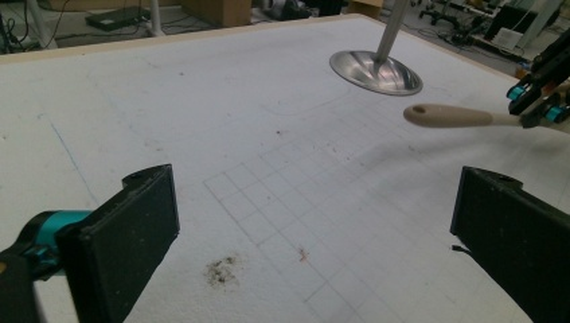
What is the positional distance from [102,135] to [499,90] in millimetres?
602

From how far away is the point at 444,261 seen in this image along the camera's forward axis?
0.214m

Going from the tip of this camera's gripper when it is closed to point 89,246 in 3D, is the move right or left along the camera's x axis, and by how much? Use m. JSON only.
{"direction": "left", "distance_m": 0.048}

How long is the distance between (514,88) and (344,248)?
1.001 feet

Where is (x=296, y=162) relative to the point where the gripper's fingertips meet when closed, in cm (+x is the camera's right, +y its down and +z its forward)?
(0.1, -0.5, 15.9)

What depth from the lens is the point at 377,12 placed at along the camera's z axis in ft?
8.455

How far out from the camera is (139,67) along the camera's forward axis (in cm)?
35.3

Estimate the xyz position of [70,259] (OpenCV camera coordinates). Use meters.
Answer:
(-0.041, 0.019, 0.056)

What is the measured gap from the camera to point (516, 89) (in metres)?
0.339

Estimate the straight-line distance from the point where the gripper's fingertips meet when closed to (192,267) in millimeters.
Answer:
112

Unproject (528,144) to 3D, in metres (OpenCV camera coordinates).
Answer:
(0.322, -0.021, 0.378)

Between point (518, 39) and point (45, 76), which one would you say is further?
point (518, 39)

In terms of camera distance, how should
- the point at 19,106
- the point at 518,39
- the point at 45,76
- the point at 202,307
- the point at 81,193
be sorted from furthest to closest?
the point at 518,39
the point at 45,76
the point at 19,106
the point at 81,193
the point at 202,307

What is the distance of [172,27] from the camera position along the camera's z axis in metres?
2.024

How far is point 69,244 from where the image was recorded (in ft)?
0.180

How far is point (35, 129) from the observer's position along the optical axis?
24.7 centimetres

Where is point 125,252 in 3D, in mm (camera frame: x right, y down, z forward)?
(-37, 21, 67)

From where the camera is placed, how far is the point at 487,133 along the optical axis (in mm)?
379

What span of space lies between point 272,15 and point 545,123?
96.03 inches

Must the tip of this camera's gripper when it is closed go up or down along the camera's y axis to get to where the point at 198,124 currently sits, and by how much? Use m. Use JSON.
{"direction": "up", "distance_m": 0.043}

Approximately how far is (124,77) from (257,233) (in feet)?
0.834

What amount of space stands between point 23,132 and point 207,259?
19.9cm

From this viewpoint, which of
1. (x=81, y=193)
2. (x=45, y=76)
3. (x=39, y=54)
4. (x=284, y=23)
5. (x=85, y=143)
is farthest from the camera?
(x=284, y=23)

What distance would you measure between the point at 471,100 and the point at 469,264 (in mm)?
330

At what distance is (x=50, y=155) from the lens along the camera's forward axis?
0.229 metres

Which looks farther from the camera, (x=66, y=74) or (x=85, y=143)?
(x=66, y=74)

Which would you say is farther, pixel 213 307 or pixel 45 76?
pixel 45 76
